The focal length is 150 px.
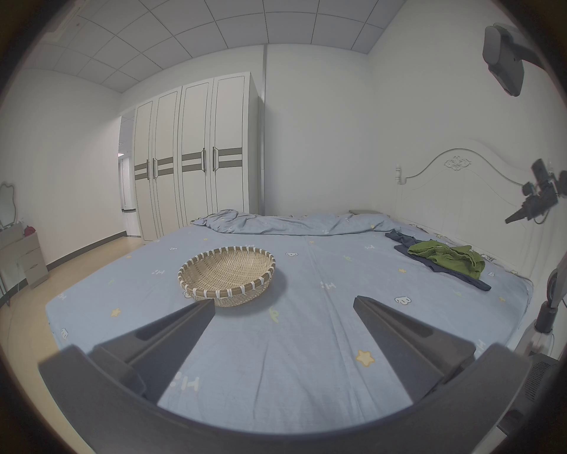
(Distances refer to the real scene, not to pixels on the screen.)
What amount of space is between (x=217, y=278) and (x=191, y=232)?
68.6cm

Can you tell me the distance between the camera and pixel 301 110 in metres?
1.65

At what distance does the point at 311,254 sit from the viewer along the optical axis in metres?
0.65

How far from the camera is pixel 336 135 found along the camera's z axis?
1.72 meters

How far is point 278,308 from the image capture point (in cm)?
35.1

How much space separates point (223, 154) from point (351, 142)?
155.2 centimetres

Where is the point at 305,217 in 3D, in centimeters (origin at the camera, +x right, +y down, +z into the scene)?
(16.5, -7.6, 118.8)

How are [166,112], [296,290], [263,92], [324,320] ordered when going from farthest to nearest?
[263,92] → [166,112] → [296,290] → [324,320]

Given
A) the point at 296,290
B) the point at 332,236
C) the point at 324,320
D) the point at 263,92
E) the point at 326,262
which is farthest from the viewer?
the point at 263,92

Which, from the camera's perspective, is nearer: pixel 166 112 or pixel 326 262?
pixel 326 262

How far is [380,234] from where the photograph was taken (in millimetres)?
927

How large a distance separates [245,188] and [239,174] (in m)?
0.14

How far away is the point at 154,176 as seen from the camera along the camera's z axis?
1370 millimetres

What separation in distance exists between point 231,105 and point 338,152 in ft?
4.46

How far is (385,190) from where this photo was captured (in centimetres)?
162.0

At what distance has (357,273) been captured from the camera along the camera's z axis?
0.50 metres

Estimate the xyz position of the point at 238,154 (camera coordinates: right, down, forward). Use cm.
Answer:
(-42.9, -69.1, 133.4)

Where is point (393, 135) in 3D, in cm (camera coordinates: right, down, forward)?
(122.4, -102.0, 132.3)

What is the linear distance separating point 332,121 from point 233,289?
214.7cm

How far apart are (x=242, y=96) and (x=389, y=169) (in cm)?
175.5

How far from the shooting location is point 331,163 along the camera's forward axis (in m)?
1.81

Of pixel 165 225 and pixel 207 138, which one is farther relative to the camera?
pixel 165 225

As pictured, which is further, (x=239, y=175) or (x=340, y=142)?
(x=340, y=142)
